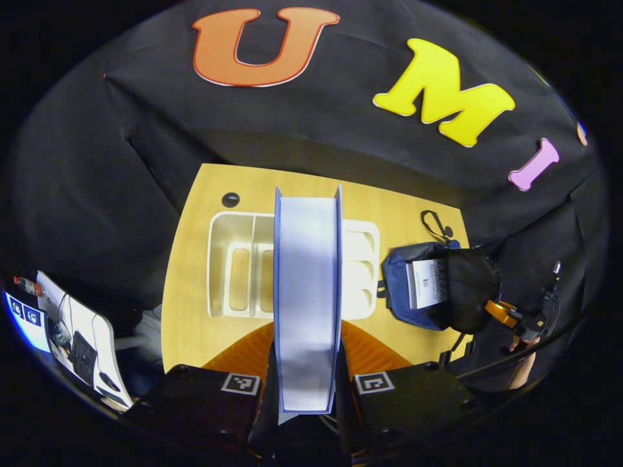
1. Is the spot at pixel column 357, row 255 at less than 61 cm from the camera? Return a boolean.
true
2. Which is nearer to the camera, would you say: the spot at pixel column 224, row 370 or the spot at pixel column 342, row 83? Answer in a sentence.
Looking at the spot at pixel column 224, row 370 and the spot at pixel column 342, row 83, what sits nearer the lens is the spot at pixel column 224, row 370.
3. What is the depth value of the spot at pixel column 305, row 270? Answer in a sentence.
In this image, the depth of the spot at pixel column 305, row 270 is roughly 11.5 cm.
